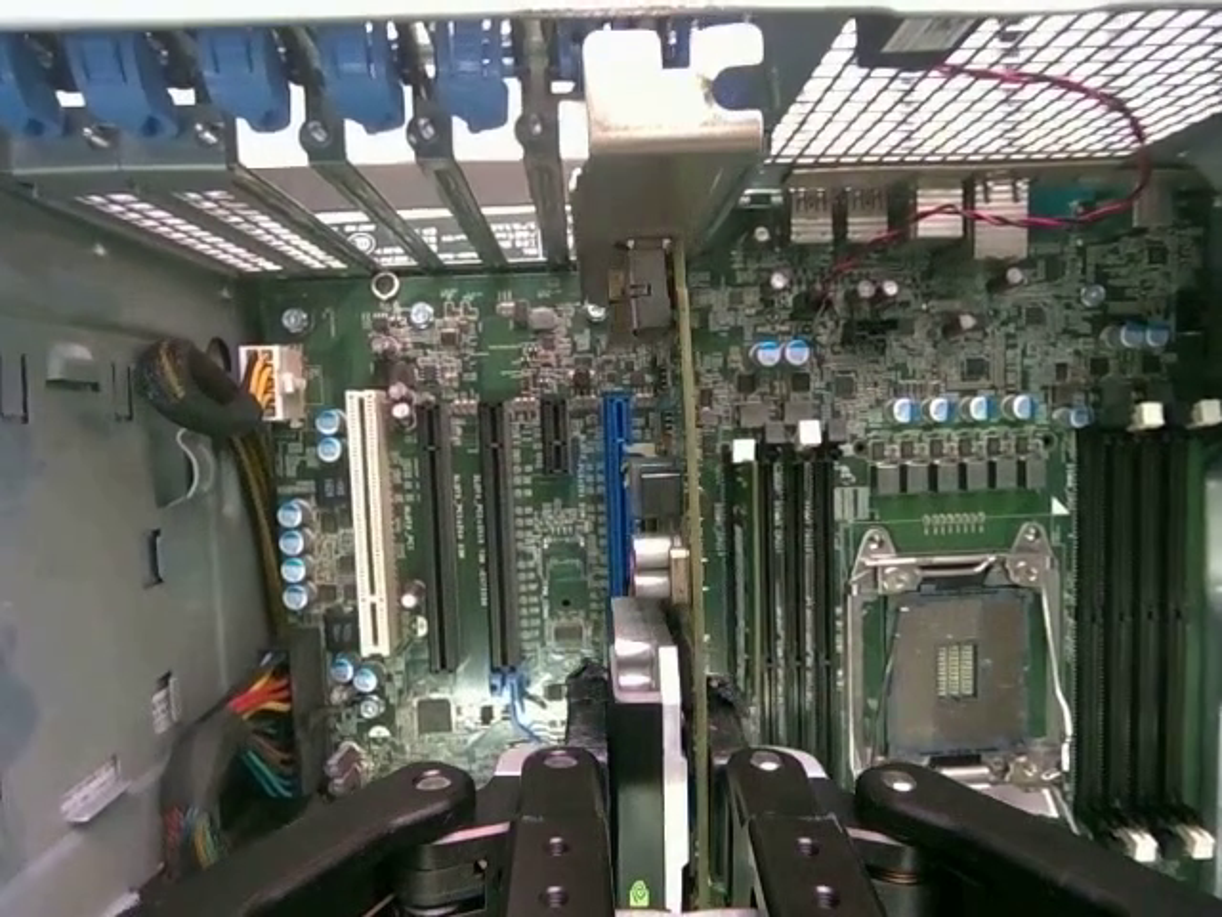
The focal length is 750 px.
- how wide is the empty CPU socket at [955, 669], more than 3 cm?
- Yes
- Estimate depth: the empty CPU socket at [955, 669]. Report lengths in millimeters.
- 262 mm
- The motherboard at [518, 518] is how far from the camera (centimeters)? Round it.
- 25 cm
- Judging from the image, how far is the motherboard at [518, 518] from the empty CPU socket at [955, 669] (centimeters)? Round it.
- 16 cm
